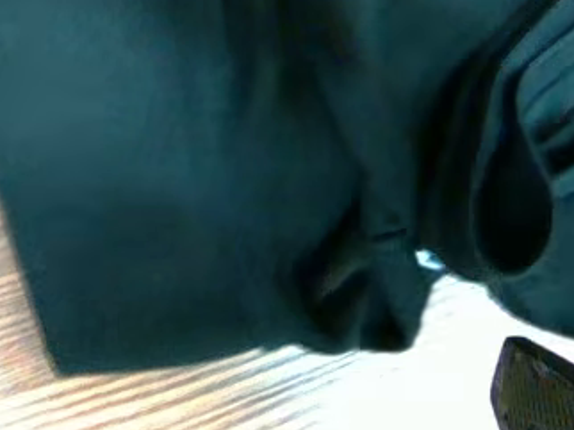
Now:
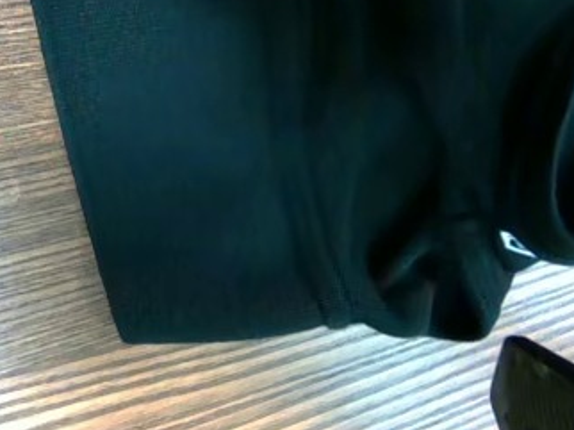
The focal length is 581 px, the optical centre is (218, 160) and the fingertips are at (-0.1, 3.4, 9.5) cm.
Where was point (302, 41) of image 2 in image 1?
[218, 71]
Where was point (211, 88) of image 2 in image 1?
[131, 117]
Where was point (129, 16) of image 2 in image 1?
[46, 45]
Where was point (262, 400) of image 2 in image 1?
[205, 423]
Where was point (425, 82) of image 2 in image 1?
[339, 112]
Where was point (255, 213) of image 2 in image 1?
[183, 239]
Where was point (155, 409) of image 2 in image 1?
out of view
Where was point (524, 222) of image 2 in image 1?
[444, 240]
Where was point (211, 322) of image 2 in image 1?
[147, 349]
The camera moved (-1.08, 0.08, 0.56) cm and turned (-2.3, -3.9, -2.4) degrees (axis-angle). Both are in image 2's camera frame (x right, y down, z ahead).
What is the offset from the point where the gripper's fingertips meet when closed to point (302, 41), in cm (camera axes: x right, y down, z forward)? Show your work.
Same point in image 1: (218, 71)
Lens distortion: small
With the camera's turn undone = (218, 71) rotated by (2.3, 3.9, 2.4) degrees = (262, 48)
Shift in x = 262 - 302 = -40 px
Pixels from centre = 262 - 218 = 44 px
Depth = (focal length × move right - pixels from centre × move ahead) / shift = (581 × (-1.08) - 44 × 0.56) / (-40) = (-627.48 - 24.64) / (-40) = -652.12 / (-40) = 16.3 cm
Right of the camera = (x - centre x) × depth / focal length = (302 - 218) × 16.3 / 581 = 2.4 cm
Down from the camera = (y - centre y) × depth / focal length = (41 - 160) × 16.3 / 581 = -3.3 cm
From the fingertips = (right, down, depth) - fingertips = (2.4, -3.3, 16.3) - (-0.1, 3.4, 9.5) = (2.5, -6.7, 6.8) cm
Is that point where the fingertips would close? no
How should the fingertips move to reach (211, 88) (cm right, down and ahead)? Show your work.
Same point in image 1: (131, 117)
Lens distortion: small
With the camera's turn undone = (131, 117) rotated by (2.3, 3.9, 2.4) degrees = (173, 91)
Shift in x = 173 - 211 = -38 px
Pixels from centre = 173 - 218 = -45 px
Depth = (focal length × move right - pixels from centre × move ahead) / shift = (581 × (-1.08) - (-45) × 0.56) / (-38) = (-627.48 - (-25.2)) / (-38) = -602.28 / (-38) = 15.8 cm
Right of the camera = (x - centre x) × depth / focal length = (211 - 218) × 15.8 / 581 = -0.2 cm
Down from the camera = (y - centre y) × depth / focal length = (88 - 160) × 15.8 / 581 = -2.0 cm
From the fingertips = (right, down, depth) - fingertips = (-0.2, -2.0, 15.8) - (-0.1, 3.4, 9.5) = (-0.1, -5.4, 6.3) cm
Is that point where the fingertips would close? no
